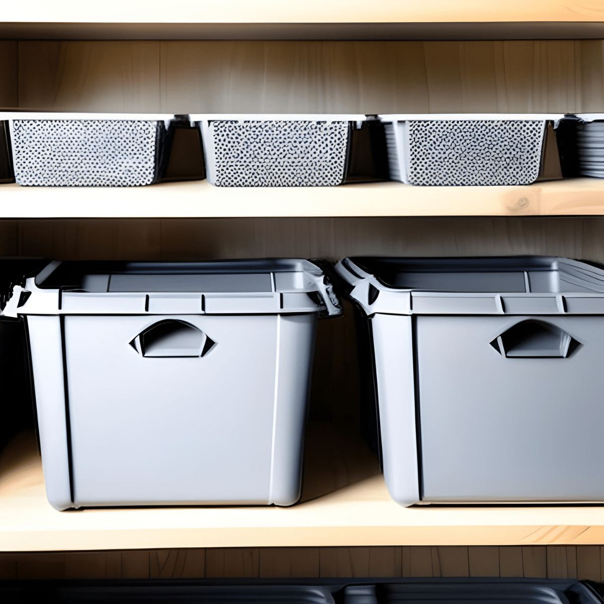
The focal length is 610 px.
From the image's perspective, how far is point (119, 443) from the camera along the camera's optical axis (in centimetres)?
82

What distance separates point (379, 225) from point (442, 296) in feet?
1.57

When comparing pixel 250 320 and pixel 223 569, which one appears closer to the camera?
pixel 250 320

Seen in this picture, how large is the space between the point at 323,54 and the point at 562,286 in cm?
64

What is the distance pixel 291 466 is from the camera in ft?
2.73

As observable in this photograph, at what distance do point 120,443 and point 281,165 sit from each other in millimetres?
436

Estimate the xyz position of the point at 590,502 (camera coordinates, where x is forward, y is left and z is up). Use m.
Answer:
(0.85, -0.40, -0.28)

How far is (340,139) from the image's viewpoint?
840 millimetres

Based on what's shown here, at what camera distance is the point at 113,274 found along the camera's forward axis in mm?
1098

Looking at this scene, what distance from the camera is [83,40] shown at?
3.83 feet

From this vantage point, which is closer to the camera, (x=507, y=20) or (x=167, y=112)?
(x=507, y=20)

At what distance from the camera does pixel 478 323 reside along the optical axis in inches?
31.6

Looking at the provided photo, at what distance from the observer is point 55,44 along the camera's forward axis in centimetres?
117

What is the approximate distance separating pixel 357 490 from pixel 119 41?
37.1 inches

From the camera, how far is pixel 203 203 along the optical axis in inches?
31.0

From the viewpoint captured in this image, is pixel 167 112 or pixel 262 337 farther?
pixel 167 112

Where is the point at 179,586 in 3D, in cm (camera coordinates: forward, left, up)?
(120, 24, -56)

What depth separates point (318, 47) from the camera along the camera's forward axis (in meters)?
1.19

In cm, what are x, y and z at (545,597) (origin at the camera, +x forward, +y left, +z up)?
(116, -47, -57)

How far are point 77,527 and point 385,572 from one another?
0.73m

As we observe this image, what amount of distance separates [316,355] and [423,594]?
20.3 inches
